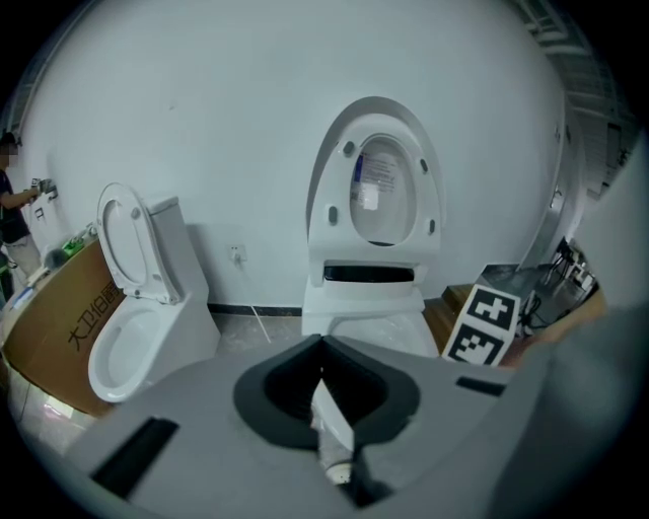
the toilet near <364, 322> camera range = 53.8 centimeters.
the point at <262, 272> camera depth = 67.9 centimeters.
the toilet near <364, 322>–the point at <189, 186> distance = 84.0 centimeters.
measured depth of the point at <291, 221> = 56.1 centimeters.
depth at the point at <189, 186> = 43.0 centimeters.
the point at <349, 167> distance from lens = 34.5 centimeters.
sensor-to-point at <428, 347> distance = 36.2 centimeters.
